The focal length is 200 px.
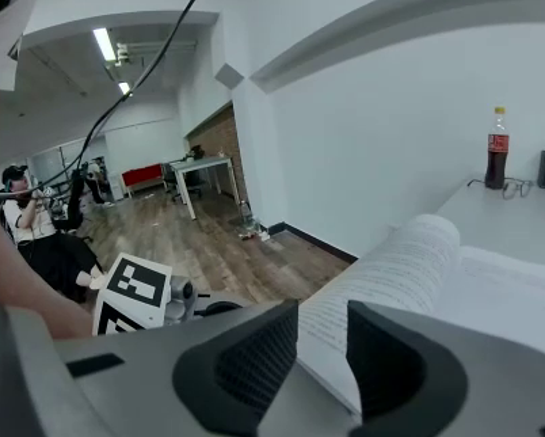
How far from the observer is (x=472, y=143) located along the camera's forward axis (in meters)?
0.52

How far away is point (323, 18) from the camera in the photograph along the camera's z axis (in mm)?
749

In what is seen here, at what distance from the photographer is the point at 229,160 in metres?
3.14

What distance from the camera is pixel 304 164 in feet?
5.14

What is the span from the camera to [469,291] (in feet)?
0.48

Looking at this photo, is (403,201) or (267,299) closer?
(403,201)

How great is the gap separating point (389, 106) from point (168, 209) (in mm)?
4078

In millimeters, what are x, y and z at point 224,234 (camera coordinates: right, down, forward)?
(-569, 185, 2446)

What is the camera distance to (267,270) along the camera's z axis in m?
1.63

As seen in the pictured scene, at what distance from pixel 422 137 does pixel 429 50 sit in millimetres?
390

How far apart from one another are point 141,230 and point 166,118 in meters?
4.48

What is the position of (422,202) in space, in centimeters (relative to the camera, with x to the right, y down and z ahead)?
(71.8, -6.7, 81.5)

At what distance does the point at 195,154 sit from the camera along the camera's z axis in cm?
381.4

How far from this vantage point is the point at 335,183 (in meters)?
1.33

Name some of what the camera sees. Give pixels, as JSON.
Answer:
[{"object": "ceiling strip light", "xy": [102, 42]}]

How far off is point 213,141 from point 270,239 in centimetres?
261.3

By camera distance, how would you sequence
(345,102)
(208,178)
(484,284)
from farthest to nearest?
(208,178)
(345,102)
(484,284)

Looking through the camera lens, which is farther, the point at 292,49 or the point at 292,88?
the point at 292,88
